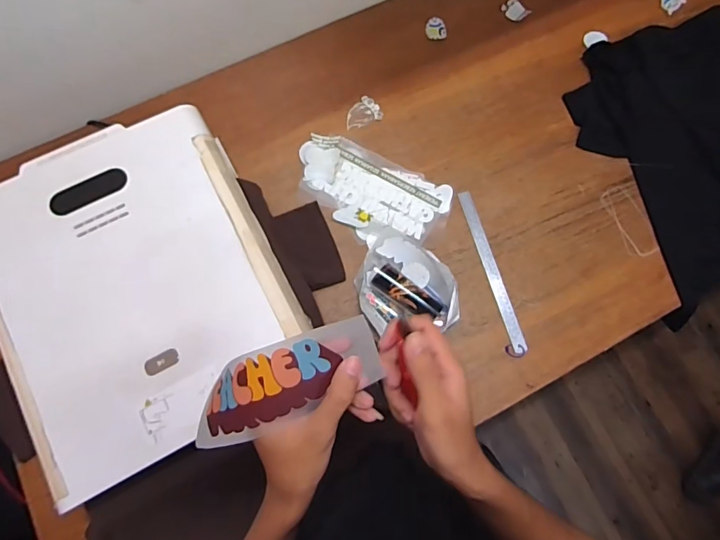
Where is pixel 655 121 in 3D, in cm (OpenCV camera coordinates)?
(62.1, -31.2, 90.5)

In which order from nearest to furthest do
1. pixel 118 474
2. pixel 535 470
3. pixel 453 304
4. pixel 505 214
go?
pixel 118 474 → pixel 453 304 → pixel 505 214 → pixel 535 470

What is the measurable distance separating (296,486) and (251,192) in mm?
617

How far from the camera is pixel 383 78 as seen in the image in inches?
39.00

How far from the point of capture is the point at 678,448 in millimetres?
1527

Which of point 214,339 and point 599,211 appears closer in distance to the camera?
point 214,339

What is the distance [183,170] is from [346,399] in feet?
1.809

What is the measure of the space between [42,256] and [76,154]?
180 millimetres

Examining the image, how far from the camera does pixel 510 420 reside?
1.541m

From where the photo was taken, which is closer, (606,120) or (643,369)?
(606,120)

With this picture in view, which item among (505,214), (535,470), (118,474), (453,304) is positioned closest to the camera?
(118,474)

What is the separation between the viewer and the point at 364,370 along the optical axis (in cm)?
34.0

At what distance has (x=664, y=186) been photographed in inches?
34.42

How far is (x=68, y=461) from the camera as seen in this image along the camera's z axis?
631mm

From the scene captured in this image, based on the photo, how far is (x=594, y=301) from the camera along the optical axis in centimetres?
84.3

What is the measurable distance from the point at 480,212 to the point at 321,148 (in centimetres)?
35.3

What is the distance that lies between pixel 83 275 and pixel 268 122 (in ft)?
1.562

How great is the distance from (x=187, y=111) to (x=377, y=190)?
37.1cm

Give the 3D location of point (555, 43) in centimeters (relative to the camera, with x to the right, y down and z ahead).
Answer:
(44.9, -51.9, 99.7)

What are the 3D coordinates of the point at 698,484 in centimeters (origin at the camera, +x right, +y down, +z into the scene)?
(118.8, 75.2, 150.3)

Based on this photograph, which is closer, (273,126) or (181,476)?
(181,476)

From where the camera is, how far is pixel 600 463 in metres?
1.516

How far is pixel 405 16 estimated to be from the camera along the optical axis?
1.034 metres
